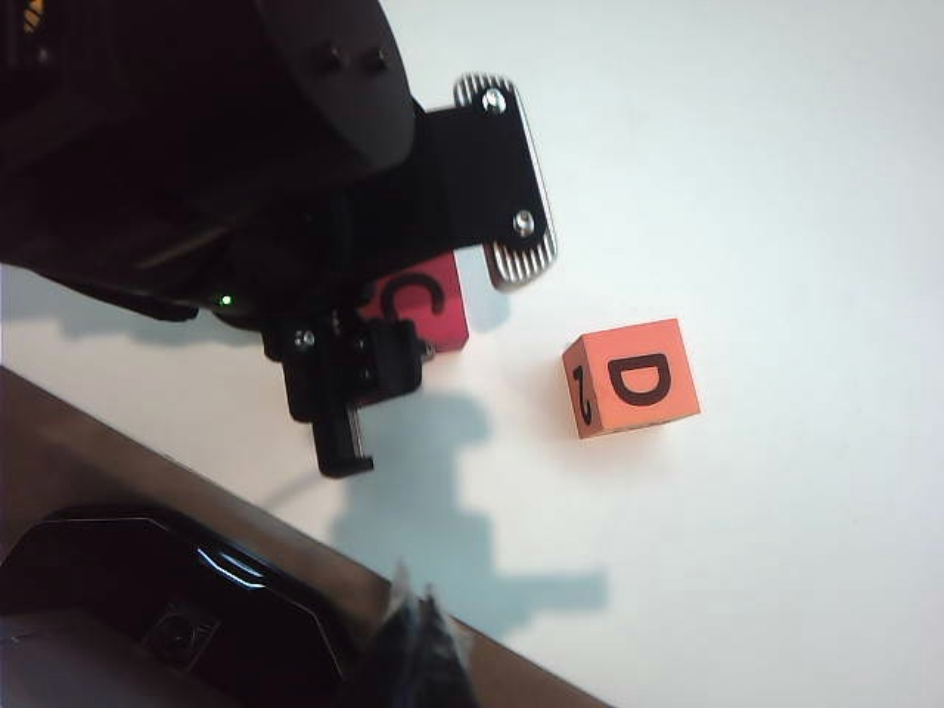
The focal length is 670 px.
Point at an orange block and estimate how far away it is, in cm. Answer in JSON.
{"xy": [627, 372], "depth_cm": 33.8}
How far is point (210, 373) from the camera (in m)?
0.368
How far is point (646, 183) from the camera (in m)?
0.417
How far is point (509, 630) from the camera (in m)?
0.356
